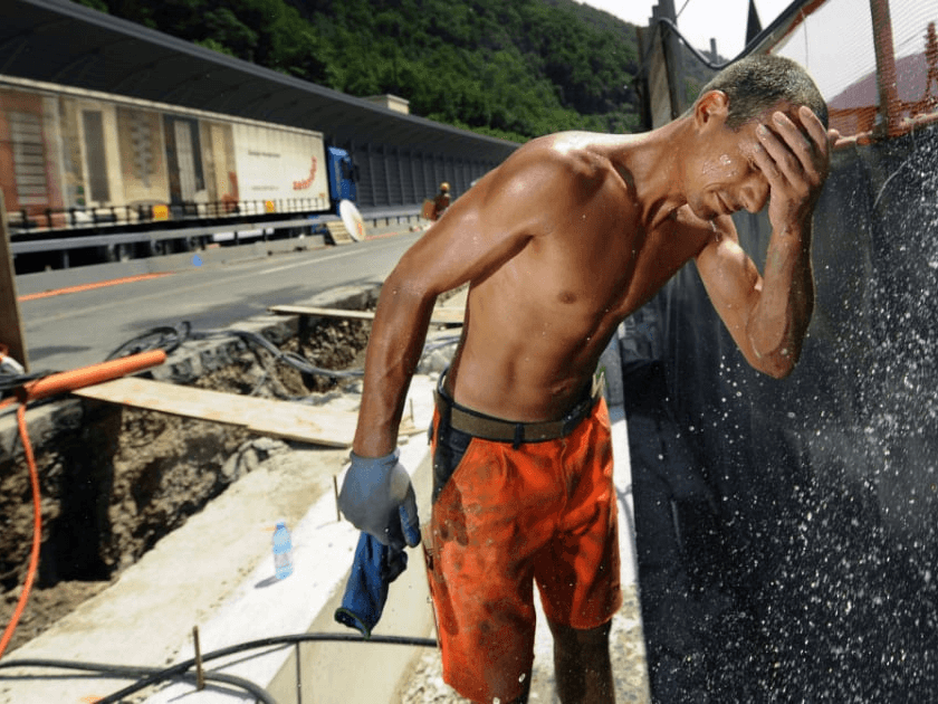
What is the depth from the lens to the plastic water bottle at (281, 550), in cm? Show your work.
Edges: (281, 520), (283, 579)
Actual span across the line of sight ≈ 23.5 cm
Span in the image = √((283 - 281)² + (579 - 520)²) = 59 px
Focal length ≈ 790 px
Depth = focal length × actual span / span in the image = 790 × 23.5 / 59 = 314.7 cm
